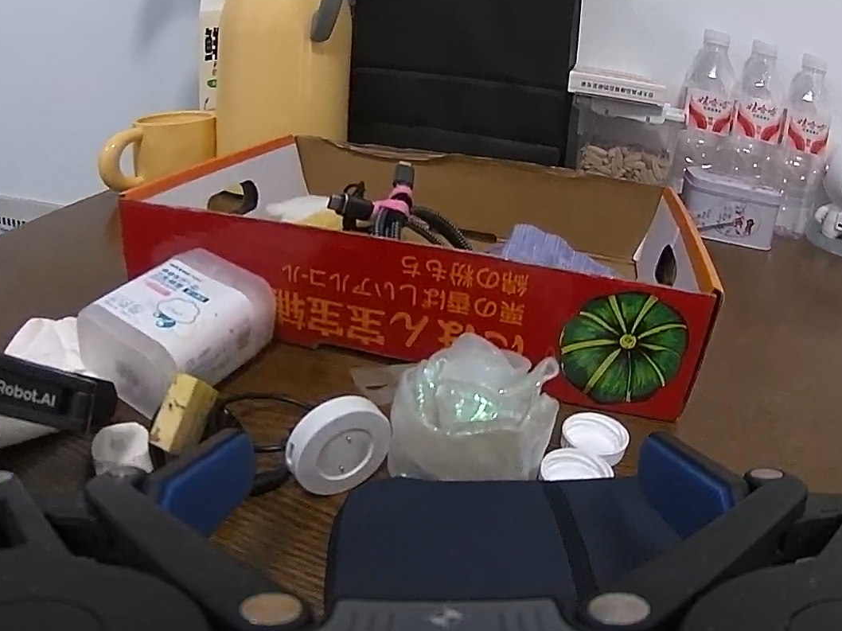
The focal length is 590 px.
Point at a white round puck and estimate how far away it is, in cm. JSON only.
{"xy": [340, 446], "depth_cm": 20.6}
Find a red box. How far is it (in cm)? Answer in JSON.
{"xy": [415, 311], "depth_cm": 28.1}
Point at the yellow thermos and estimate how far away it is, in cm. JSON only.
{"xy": [284, 56], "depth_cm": 50.9}
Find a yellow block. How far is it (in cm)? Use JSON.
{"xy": [185, 407], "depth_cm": 20.7}
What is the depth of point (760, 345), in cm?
36.1
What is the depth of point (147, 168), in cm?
55.0
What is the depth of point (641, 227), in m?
0.459
